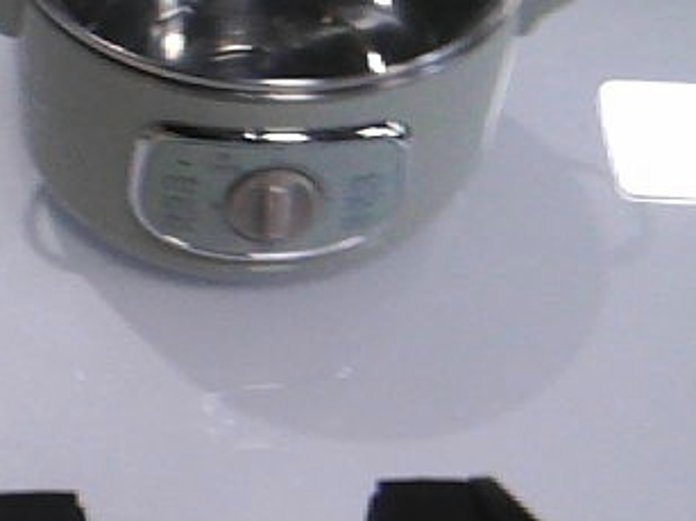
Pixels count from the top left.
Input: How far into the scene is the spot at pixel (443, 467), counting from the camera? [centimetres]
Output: 51.2 centimetres
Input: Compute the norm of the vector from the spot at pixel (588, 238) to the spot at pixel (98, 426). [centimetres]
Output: 27.9 centimetres
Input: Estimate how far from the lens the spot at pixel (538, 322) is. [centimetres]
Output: 57.3 centimetres
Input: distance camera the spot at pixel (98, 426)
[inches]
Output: 19.7 inches
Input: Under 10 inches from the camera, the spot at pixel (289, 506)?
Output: no
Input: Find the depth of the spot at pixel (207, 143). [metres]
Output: 0.459 metres
